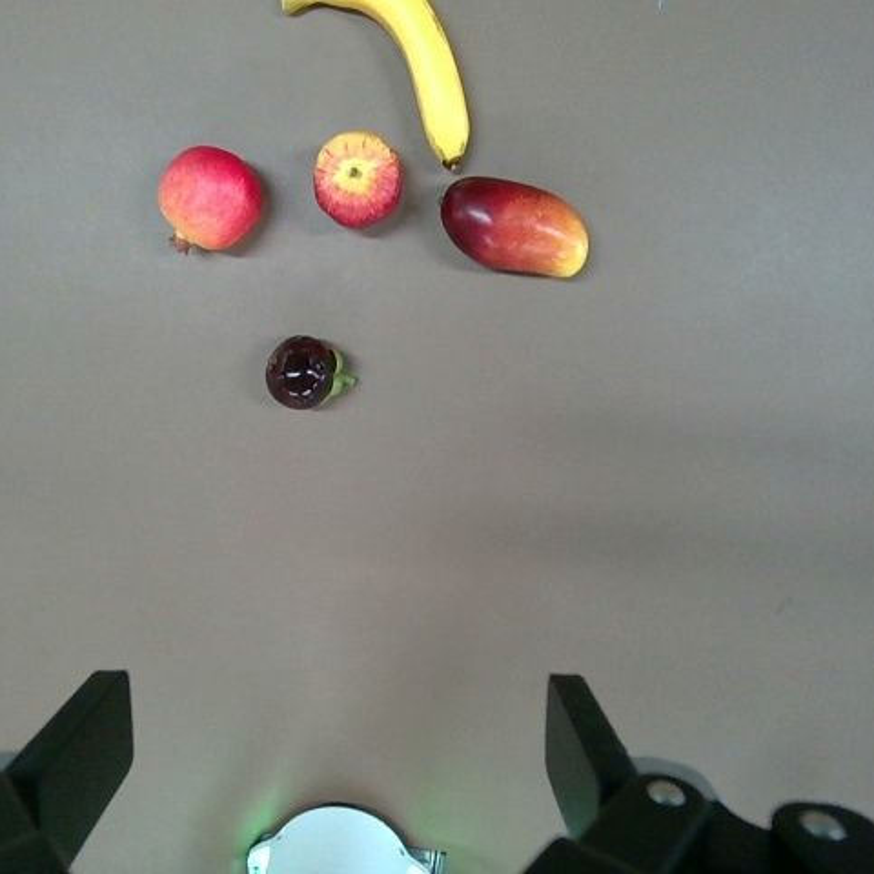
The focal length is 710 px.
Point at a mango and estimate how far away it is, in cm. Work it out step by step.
Position in the image: (518, 226)
Opposite edges: (441, 217), (589, 238)
Span in the image = √((589 - 441)² + (238 - 217)²) = 149 px
Physical span ≈ 11.8 cm
Depth = focal length × physical span / span in the image = 710 × 11.8 / 149 = 56.2 cm
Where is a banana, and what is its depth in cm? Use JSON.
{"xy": [423, 75], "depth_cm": 54.6}
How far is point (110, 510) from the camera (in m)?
0.67
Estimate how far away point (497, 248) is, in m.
0.55
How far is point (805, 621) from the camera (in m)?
0.65
